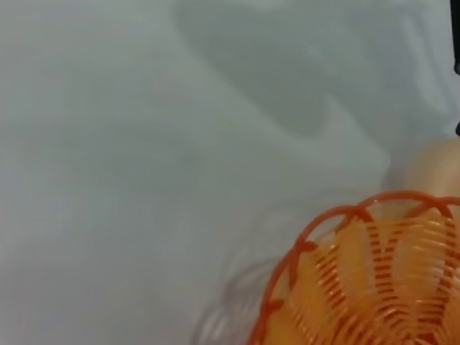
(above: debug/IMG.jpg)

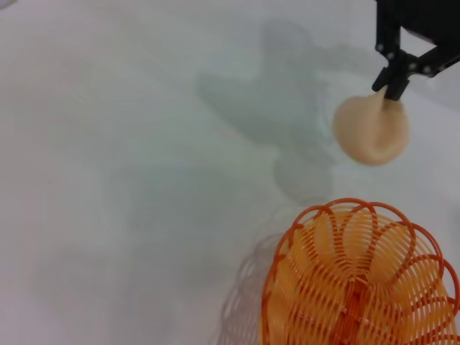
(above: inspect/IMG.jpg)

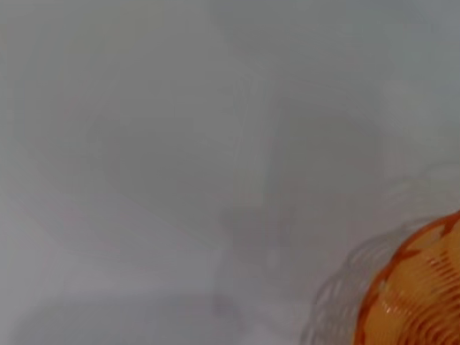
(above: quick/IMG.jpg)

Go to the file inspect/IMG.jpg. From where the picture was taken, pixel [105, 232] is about 12.4 inches away.
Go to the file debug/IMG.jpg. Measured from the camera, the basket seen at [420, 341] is 12.8 inches away.
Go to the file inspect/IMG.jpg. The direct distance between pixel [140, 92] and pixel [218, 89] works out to 3.1 inches.
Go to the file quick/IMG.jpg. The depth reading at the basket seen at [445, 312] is 9.7 inches.
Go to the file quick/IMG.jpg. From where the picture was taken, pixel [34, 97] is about 12.2 inches away.
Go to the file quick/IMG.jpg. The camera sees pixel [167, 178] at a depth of 11.5 inches.
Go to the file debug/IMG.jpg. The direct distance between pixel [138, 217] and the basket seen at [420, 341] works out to 4.8 inches.
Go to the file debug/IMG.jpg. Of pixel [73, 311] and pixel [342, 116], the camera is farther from pixel [342, 116].
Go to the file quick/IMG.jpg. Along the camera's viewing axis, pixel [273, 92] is 12.2 inches out.
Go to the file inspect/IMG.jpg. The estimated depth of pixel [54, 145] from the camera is 13.8 inches.
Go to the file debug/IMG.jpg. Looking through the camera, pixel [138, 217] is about 13.6 inches away.
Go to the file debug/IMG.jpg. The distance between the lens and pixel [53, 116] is 14.3 inches.
